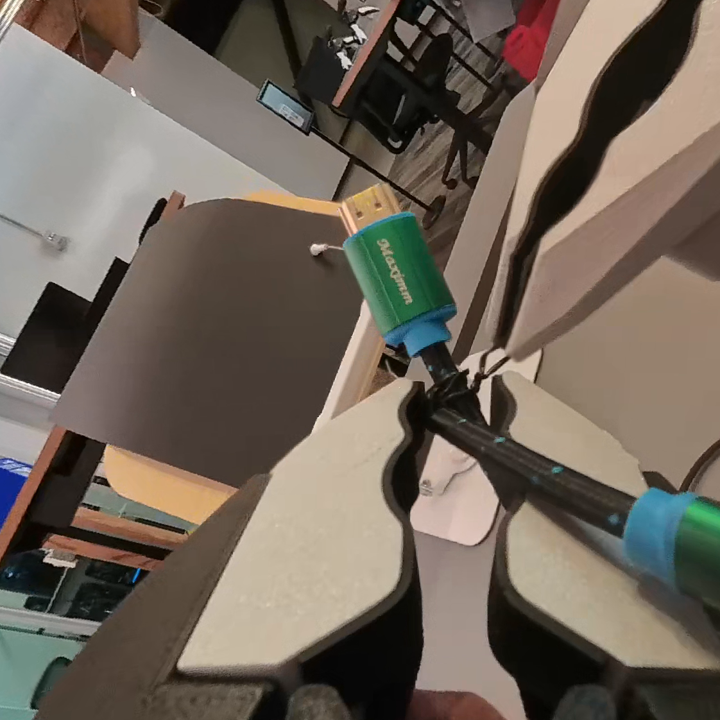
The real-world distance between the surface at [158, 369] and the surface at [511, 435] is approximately 52.3 centimetres.
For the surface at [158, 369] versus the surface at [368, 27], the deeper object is the surface at [368, 27].
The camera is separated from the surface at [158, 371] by 56.9 centimetres.
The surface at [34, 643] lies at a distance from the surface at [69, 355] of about 417.0 centimetres.
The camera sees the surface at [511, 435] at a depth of 9.8 centimetres.
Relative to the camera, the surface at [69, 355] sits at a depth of 184.9 centimetres.
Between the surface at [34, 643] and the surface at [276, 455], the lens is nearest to the surface at [276, 455].
